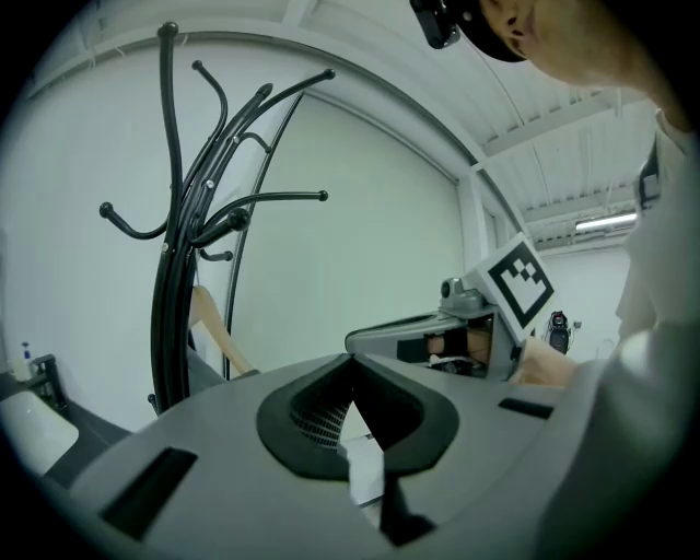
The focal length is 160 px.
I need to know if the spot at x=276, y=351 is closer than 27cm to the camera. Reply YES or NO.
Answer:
NO
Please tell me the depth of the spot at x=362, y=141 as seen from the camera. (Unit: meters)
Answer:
0.872
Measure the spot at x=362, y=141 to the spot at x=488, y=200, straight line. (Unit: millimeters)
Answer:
1723
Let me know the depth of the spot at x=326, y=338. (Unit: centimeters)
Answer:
70.3
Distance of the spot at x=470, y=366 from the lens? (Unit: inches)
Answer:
4.5
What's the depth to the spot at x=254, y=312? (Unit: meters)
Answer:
0.578
